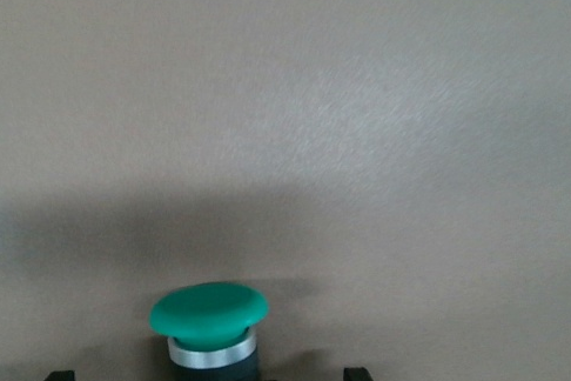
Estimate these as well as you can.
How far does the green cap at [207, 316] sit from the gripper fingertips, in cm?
3.2 cm

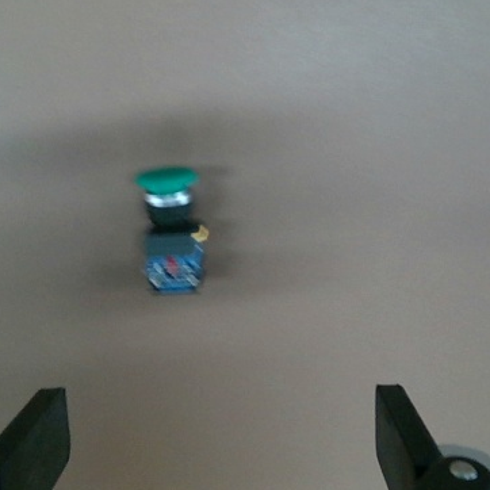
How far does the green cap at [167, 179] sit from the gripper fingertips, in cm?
19.3 cm

